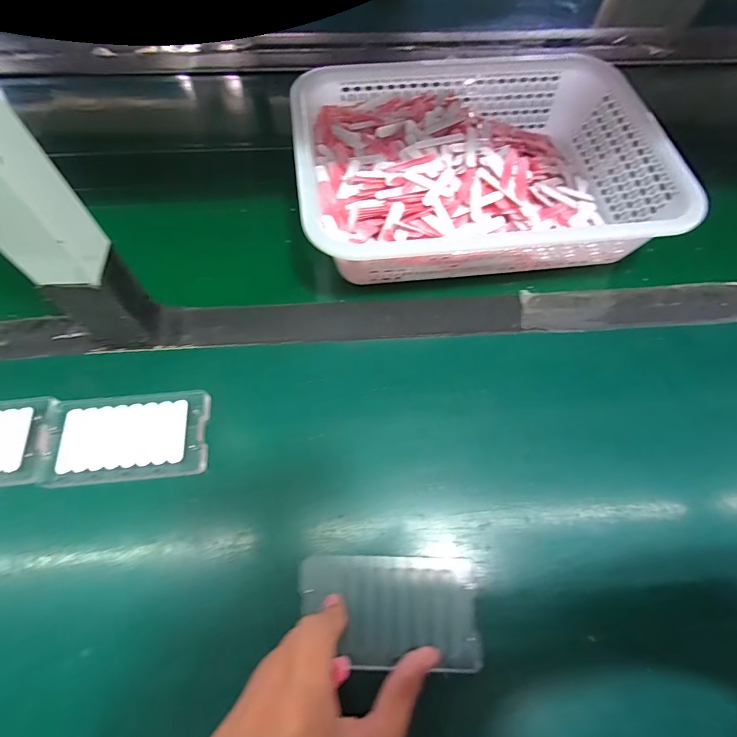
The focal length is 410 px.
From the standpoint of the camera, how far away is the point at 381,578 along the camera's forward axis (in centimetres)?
29.1

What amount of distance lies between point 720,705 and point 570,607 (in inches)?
4.13

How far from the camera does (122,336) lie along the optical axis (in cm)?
34.2

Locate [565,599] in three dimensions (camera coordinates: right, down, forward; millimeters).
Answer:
(144, 168, 296)

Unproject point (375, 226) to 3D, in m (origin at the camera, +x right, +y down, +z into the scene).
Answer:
(0.006, -0.133, 0.381)

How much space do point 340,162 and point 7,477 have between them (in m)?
0.400

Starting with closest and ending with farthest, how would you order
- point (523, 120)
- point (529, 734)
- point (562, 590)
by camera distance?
1. point (529, 734)
2. point (562, 590)
3. point (523, 120)

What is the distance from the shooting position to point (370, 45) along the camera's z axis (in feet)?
1.952

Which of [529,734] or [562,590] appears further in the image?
[562,590]

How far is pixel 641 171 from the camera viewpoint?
16.35 inches

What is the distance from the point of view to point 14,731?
0.255 meters

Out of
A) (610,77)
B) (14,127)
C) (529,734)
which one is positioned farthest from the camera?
(610,77)

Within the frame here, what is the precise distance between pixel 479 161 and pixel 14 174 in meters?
0.361

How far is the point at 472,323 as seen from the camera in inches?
15.27

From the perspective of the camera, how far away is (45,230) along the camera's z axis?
0.243 meters

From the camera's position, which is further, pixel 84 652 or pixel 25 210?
pixel 84 652

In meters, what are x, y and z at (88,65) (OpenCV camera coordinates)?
(-0.387, -0.419, 0.561)

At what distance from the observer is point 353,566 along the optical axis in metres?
0.293

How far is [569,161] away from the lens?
1.621 feet

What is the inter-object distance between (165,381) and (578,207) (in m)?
0.478

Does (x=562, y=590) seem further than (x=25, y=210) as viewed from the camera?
Yes

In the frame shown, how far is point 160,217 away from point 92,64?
33.3cm

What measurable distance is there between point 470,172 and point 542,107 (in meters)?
0.197
